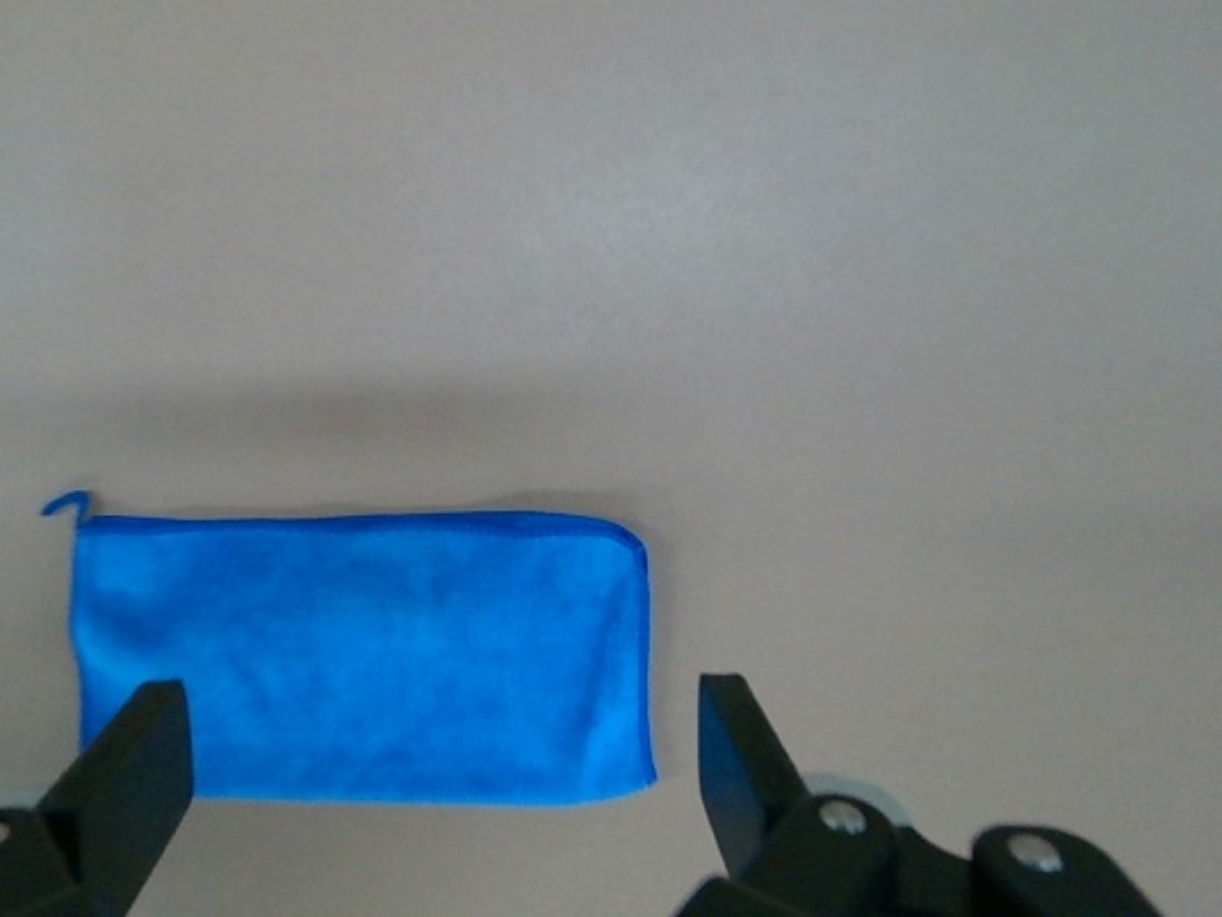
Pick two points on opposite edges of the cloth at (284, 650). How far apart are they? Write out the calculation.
Real size ≈ 29.1 cm
Endpoints: (73, 642), (647, 666)
Size in pixels = √((647 − 73)² + (666 − 642)²) = 575 px
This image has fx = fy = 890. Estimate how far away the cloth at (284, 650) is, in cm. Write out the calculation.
Distance = focal length × real size ÷ size in pixels = 890 × 29.1 ÷ 575 = 45.0 cm
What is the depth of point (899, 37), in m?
0.412
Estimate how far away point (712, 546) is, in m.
0.440
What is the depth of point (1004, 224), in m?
0.419
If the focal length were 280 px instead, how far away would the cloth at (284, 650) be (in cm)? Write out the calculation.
Distance = focal length × real size ÷ size in pixels = 280 × 29.1 ÷ 575 = 14.2 cm
